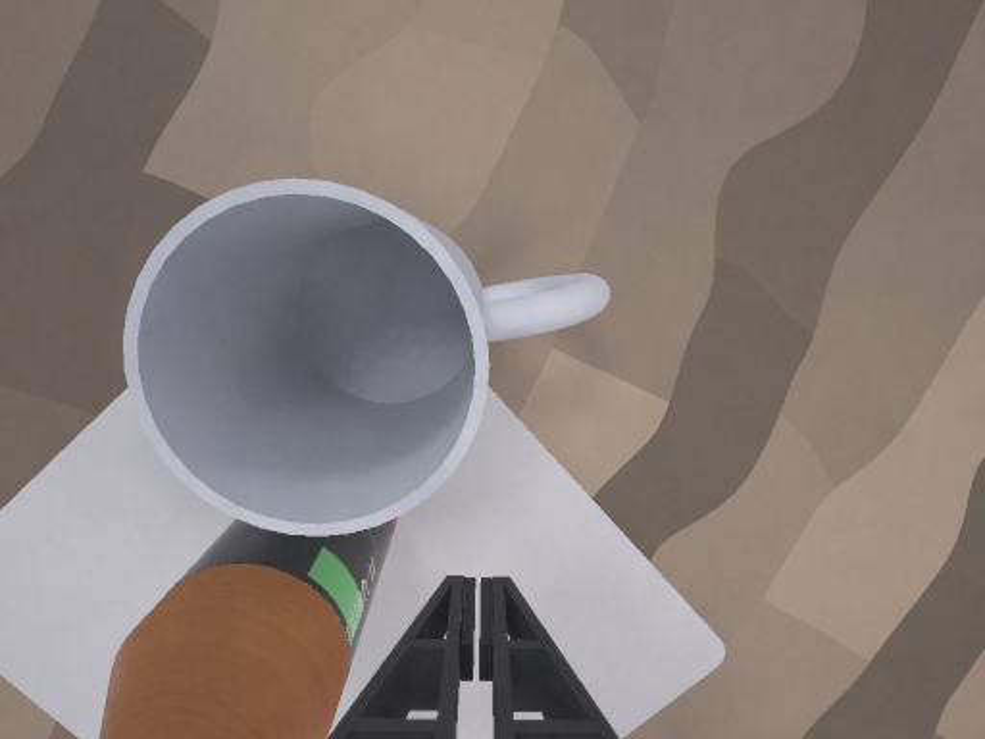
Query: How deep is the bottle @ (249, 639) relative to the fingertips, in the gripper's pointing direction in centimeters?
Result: ~2.3 cm
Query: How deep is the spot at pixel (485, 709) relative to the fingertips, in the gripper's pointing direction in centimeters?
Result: ~14.2 cm
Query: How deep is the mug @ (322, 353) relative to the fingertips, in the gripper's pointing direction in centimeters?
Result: ~13.5 cm
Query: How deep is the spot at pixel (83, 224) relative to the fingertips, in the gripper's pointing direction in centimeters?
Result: ~13.8 cm
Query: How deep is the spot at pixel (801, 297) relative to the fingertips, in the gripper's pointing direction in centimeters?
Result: ~14.0 cm
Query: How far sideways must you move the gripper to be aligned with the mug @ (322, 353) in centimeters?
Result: 6.4 cm left
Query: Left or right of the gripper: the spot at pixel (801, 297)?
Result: right
